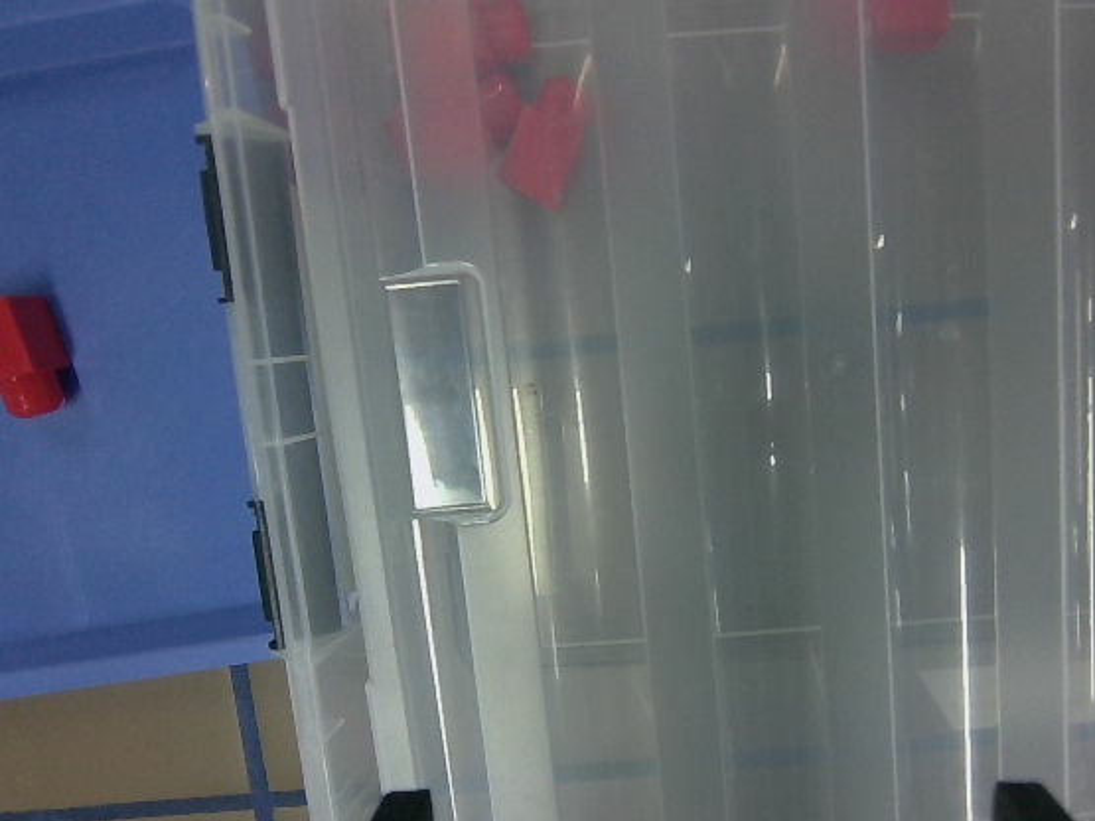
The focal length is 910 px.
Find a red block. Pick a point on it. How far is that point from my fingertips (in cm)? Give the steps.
Where the fingertips would meet: at (707, 805), depth ≈ 16.0 cm
Red block: at (32, 354), depth ≈ 44.8 cm
Ahead = object depth − fingertip depth = 44.8 − 16.0 = 28.8 cm
Right of the fingertips ≈ -30.9 cm
Down from the fingertips ≈ -11.8 cm
Distance = √(ahead² + right² + down²) = √(28.8² + (-30.9)² + (-11.8)²) = 43.9 cm
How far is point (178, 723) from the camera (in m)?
0.505
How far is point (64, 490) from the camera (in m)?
0.482
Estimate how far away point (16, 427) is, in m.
0.477
